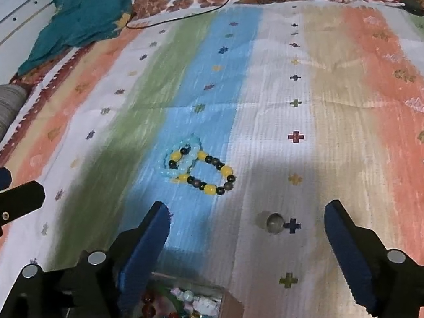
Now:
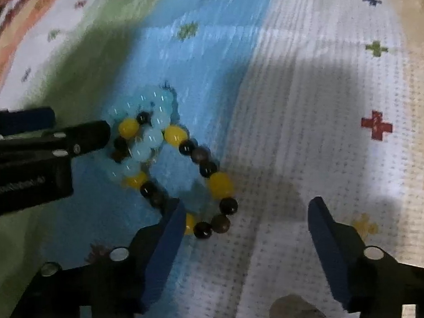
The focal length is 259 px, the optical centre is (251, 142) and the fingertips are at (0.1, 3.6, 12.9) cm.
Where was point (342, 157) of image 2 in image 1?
[280, 153]
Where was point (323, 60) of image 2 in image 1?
[269, 113]
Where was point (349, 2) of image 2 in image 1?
[282, 81]
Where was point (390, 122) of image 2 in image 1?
[302, 134]
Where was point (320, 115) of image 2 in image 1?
[267, 137]
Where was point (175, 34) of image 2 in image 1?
[192, 110]
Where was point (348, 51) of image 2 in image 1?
[281, 107]
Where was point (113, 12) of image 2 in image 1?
[148, 98]
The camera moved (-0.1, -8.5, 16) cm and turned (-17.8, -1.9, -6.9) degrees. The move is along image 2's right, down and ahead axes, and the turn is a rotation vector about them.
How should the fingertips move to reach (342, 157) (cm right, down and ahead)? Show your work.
Same point in image 1: (280, 153)
Lens distortion: small
Without the rotation = (280, 153) rotated by (17.8, 1.9, 6.9) degrees = (293, 75)
Disparity in y = 75 - 157 = -82 px
Pixels from centre = 75 - 142 = -67 px
Depth = (focal length × move down - pixels from centre × move ahead) / disparity = (259 × (-8.5) - (-67) × 16) / (-82) = (-2201.5 - (-1072)) / (-82) = -1129.5 / (-82) = 13.8 cm
Right of the camera ≈ 5.1 cm
Down from the camera ≈ 0.9 cm
From the fingertips = (right, down, depth) - fingertips = (5.1, 0.9, 13.8) - (0.1, 3.6, 12.9) = (5.0, -2.7, 0.9) cm
Between the fingers? no
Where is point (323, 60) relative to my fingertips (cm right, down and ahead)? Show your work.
Same point in image 1: (269, 113)
Lens distortion: too large to triangulate
Depth ≈ 15.9 cm
Right of the camera ≈ 4.8 cm
Down from the camera ≈ -5.4 cm
From the fingertips = (right, down, depth) - fingertips = (4.8, -5.4, 15.9) - (0.1, 3.6, 12.9) = (4.7, -9.0, 3.0) cm
Between the fingers? no
